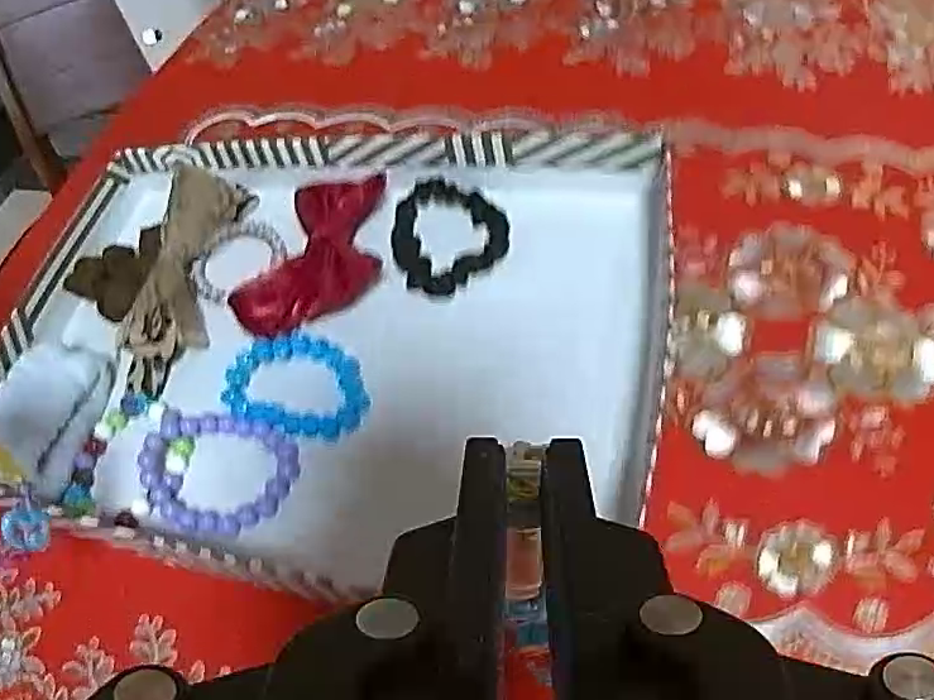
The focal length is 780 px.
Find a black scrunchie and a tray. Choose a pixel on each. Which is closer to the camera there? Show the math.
Black scrunchie: pixel (408, 254), depth ≈ 38.3 cm
Tray: pixel (549, 346), depth ≈ 33.9 cm
Depths: 33.9 < 38.3
Answer: tray
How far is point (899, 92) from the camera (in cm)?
42.4
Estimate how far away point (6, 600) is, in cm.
28.5
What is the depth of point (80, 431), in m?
0.329
